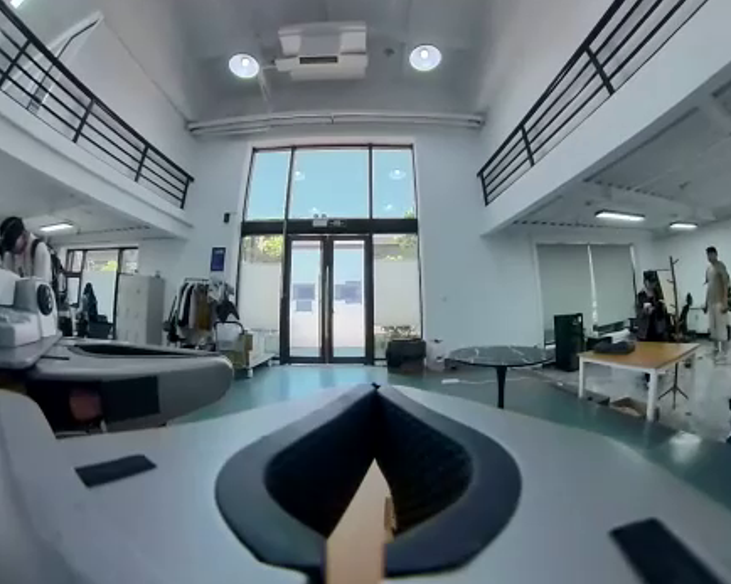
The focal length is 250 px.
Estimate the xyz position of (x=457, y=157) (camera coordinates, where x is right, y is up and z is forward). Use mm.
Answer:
(1698, 2486, 4137)

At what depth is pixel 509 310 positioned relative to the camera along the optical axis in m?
3.979

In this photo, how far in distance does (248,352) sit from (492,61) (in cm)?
580.6

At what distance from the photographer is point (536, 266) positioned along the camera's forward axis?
4006 mm

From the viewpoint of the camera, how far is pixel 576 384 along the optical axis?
2626 millimetres

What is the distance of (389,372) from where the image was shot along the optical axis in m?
3.723

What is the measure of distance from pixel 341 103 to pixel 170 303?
15.932 feet

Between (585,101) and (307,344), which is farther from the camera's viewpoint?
(307,344)

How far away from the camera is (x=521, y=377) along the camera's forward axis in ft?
10.606

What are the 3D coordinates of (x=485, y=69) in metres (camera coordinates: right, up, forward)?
(1.962, 3.629, 2.997)

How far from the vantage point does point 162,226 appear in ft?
11.504

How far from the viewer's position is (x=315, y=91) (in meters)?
4.040

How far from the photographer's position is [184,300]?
361.2cm

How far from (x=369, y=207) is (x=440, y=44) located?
10.562 feet

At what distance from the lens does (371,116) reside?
3.919 metres

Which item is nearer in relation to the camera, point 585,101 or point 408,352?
point 585,101

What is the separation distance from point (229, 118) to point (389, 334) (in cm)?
490.8

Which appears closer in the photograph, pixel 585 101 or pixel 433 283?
pixel 585 101

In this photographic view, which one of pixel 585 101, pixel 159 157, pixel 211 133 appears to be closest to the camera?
pixel 585 101

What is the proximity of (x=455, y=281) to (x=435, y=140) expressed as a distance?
8.887 ft

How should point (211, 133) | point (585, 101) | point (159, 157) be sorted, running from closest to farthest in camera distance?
point (585, 101), point (159, 157), point (211, 133)

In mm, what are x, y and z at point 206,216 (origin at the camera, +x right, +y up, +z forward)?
(-2953, 1330, 4171)

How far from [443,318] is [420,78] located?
4.536 m
